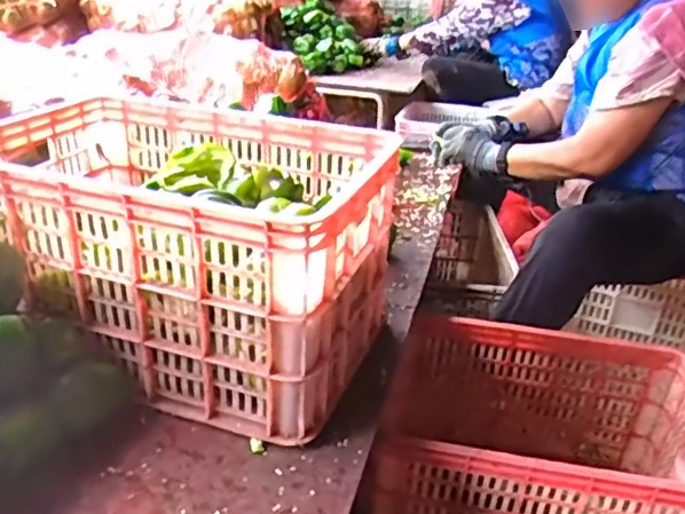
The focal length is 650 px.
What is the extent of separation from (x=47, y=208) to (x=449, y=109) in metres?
1.987

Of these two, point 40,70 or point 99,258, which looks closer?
point 99,258

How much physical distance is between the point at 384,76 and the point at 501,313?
1.682m

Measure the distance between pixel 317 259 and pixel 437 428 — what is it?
0.678m

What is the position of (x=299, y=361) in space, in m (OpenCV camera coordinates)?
(-0.046, 0.112, 0.693)

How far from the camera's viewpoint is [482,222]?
1.681 meters

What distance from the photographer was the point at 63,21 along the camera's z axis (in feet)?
8.069

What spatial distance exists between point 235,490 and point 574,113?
113.2 cm

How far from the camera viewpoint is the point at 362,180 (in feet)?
2.469

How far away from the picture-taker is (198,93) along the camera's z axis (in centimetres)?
165.0

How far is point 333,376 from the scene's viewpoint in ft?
2.604

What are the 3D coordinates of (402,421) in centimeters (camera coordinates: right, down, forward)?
(11.3, 31.0, 121.3)

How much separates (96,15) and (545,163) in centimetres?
184.3

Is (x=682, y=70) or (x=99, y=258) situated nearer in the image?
(x=99, y=258)

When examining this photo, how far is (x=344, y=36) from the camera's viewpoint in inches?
105.32

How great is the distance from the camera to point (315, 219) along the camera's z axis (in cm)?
67.9

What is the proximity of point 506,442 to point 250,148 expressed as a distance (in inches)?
28.78

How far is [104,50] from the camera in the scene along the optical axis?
1.752 meters

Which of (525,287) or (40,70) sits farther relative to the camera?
(40,70)

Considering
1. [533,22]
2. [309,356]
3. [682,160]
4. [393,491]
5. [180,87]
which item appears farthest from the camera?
[533,22]

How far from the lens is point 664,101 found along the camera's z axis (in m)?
1.261

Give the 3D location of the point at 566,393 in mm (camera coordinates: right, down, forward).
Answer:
(399, 244, 1161)

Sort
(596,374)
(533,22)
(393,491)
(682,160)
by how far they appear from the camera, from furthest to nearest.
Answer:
(533,22), (682,160), (596,374), (393,491)
